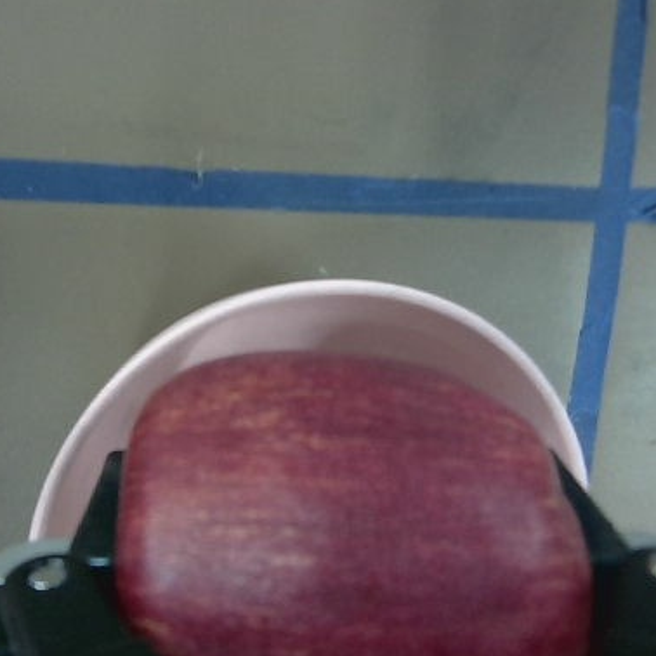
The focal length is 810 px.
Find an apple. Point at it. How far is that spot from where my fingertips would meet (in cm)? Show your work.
Where the fingertips would meet: at (329, 492), depth ~ 15.9 cm
Apple: at (351, 537), depth ~ 11.2 cm
Ahead = object depth - fingertip depth = 11.2 - 15.9 = -4.7 cm
Right of the fingertips ~ 0.0 cm
Down from the fingertips ~ -0.5 cm
Total distance = sqrt(ahead**2 + right**2 + down**2) = sqrt((-4.7)**2 + 0.0**2 + (-0.5)**2) = 4.7 cm
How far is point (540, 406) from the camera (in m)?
0.22
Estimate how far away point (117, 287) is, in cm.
20.5
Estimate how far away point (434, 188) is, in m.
0.22
